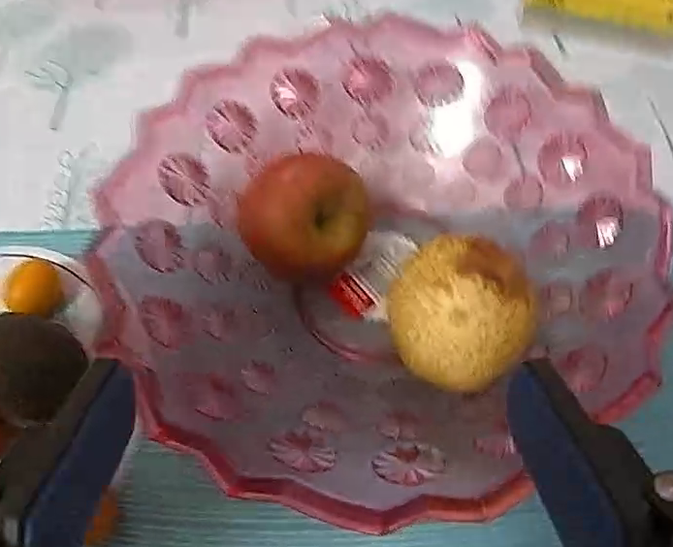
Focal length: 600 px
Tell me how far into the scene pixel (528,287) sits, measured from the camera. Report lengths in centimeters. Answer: I'd estimate 25.2 cm.
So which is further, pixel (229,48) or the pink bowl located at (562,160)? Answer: Pixel (229,48) is farther.
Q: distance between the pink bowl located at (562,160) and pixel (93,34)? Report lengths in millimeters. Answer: Close to 382 mm.
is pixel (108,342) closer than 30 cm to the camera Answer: Yes
